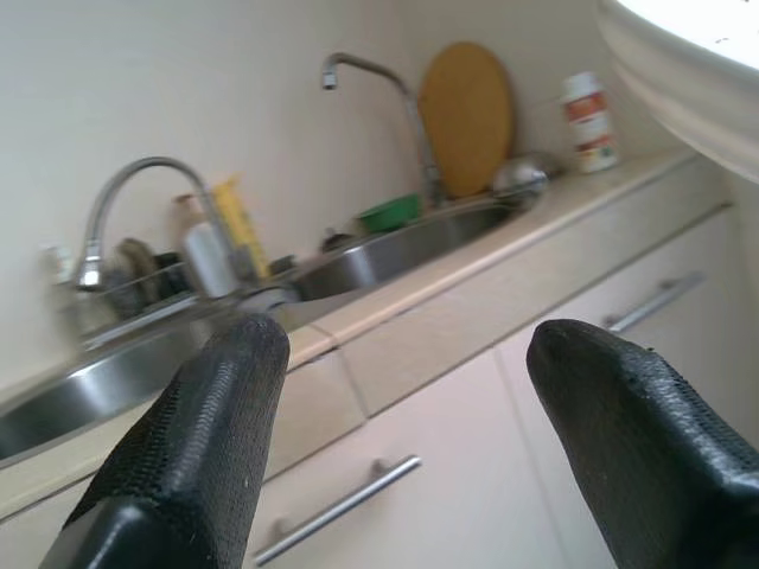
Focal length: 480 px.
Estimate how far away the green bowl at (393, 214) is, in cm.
96.0
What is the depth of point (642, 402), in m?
0.067
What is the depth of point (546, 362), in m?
0.098
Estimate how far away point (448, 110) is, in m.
0.946
